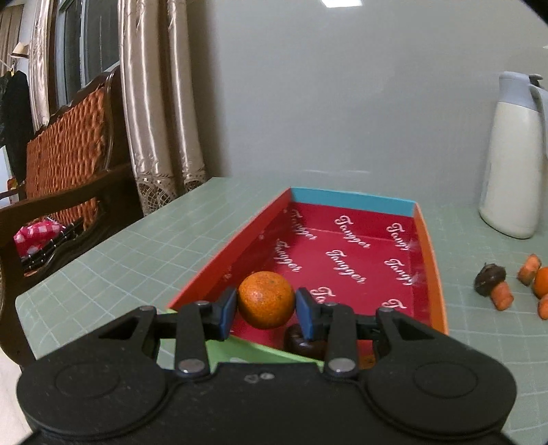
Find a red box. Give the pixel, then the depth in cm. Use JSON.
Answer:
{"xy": [349, 253], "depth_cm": 28.4}

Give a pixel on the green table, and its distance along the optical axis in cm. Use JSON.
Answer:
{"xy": [137, 233], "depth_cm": 37.4}

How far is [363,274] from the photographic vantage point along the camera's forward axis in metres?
0.25

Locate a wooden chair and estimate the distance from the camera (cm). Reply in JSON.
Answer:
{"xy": [65, 172], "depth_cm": 75.4}

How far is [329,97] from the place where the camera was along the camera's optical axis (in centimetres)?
46.6

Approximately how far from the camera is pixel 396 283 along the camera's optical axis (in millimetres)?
229

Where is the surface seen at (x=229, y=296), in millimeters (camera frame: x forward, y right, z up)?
(128, -20, -33)

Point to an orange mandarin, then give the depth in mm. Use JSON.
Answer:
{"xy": [266, 299], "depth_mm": 132}

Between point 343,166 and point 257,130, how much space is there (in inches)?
8.65

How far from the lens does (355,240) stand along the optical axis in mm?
308

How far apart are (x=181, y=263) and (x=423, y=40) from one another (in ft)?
1.88

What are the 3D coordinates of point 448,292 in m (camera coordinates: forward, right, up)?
(0.210, 0.184, -0.062)

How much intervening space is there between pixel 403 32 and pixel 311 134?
1.024 feet

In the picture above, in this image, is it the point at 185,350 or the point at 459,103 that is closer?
the point at 185,350

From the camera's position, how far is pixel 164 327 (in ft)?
0.30

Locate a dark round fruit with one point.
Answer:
[303,342]

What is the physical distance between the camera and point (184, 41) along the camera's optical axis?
462 millimetres

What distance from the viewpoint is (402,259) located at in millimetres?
263

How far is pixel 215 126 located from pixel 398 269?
559 mm

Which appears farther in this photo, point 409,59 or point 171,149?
point 171,149

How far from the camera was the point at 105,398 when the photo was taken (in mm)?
40

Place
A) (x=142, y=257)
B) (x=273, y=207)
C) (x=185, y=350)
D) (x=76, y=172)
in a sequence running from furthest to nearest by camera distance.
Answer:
(x=76, y=172) → (x=142, y=257) → (x=273, y=207) → (x=185, y=350)
